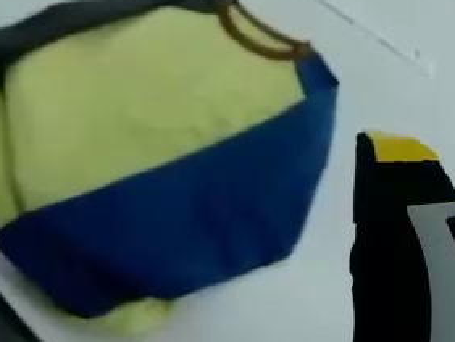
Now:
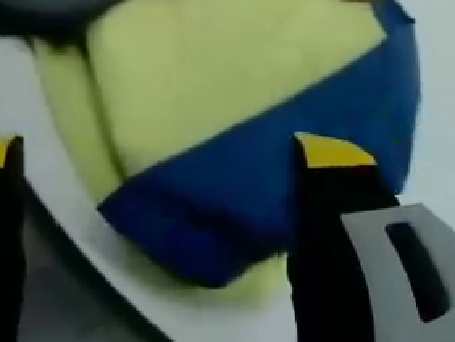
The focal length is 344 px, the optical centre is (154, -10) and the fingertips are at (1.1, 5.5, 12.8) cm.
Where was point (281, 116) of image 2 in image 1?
[181, 171]
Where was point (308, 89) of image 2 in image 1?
[211, 148]
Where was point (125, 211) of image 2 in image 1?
[13, 242]
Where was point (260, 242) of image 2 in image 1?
[139, 285]
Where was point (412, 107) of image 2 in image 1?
[317, 175]
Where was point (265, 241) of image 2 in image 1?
[145, 284]
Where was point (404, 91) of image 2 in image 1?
[310, 158]
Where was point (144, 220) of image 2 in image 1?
[29, 252]
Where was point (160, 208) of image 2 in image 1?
[43, 244]
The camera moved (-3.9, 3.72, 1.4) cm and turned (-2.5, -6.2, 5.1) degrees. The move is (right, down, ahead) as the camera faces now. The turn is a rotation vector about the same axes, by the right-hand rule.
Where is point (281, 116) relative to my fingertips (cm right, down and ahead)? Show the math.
Match in image 1: (181, 171)
Lens distortion: too large to triangulate
Depth by eye ≈ 22.7 cm
Right of the camera ≈ 9.2 cm
Down from the camera ≈ 9.2 cm
From the fingertips = (right, down, depth) − fingertips = (9.2, 9.2, 22.7) − (1.1, 5.5, 12.8) = (8.1, 3.7, 9.9) cm
Would closing now pinch that exact spot? no
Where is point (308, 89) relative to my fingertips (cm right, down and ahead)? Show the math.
Match in image 1: (211, 148)
Lens distortion: too large to triangulate
Depth by eye ≈ 25.5 cm
Right of the camera ≈ 12.7 cm
Down from the camera ≈ 8.1 cm
From the fingertips = (right, down, depth) − fingertips = (12.7, 8.1, 25.5) − (1.1, 5.5, 12.8) = (11.6, 2.6, 12.7) cm
Would closing now pinch that exact spot? no
